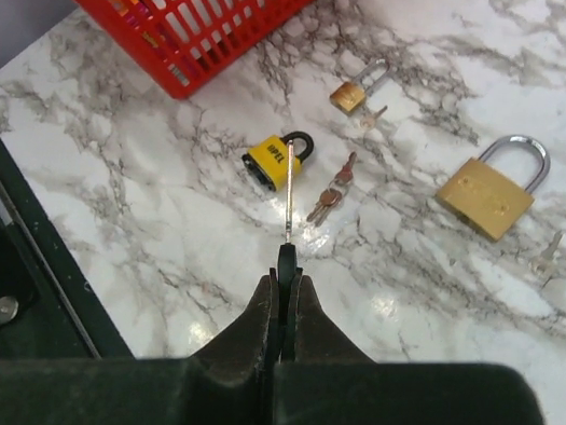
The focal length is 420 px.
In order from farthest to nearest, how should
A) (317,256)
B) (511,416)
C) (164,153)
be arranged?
(164,153) → (317,256) → (511,416)

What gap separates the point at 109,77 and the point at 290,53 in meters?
0.238

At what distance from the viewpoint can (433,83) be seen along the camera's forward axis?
0.433m

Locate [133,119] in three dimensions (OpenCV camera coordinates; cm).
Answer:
(-17.8, -11.1, 51.8)

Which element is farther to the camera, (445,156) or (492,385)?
(445,156)

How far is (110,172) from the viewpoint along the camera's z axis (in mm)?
496

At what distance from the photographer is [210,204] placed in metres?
0.445

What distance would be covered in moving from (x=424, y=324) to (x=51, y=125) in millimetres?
500

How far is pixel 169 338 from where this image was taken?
1.309 feet

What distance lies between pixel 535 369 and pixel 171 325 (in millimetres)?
316

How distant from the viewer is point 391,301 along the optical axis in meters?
0.360

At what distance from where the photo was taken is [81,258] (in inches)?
18.10

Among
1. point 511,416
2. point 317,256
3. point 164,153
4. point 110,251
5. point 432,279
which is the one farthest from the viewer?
point 164,153

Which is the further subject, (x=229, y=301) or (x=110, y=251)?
(x=110, y=251)

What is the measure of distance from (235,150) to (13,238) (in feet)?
0.902

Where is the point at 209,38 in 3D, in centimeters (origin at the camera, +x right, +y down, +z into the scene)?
(-7.6, -18.2, 45.5)

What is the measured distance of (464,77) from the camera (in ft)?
1.401

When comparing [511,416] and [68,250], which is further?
[68,250]

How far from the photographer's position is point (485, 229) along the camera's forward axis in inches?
13.68

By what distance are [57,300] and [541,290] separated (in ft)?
1.524

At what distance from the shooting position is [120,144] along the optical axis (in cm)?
50.8

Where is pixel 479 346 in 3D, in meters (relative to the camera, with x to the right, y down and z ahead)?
(0.158, 0.108, 0.328)

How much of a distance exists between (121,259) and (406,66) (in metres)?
0.363
